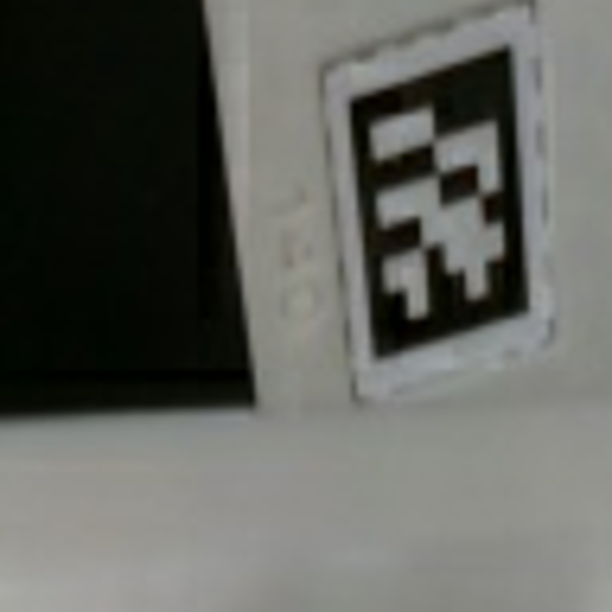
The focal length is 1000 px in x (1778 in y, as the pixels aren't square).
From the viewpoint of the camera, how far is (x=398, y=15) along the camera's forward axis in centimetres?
11.8

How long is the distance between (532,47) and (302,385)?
0.120 feet

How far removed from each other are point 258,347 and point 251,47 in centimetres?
2.2

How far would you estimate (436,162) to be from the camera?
12.2cm

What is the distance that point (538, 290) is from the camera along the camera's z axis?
0.13 meters

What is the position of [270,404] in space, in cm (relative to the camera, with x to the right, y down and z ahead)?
(-0.4, 0.7, 12.8)

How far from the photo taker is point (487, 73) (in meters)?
0.12

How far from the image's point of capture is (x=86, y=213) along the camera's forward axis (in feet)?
0.44

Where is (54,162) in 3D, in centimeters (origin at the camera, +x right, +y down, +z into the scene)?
(-3.3, -1.1, 13.3)

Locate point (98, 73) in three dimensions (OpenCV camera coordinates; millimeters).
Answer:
(-27, -17, 130)

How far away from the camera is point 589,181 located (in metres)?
0.12

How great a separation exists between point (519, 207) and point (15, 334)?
6.8 cm

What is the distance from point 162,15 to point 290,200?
0.02 m

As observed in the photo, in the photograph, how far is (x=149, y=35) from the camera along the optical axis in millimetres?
130

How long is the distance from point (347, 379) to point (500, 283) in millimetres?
20

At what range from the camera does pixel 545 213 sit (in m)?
0.12

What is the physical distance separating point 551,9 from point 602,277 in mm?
21

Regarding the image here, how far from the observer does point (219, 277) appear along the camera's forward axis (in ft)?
0.45
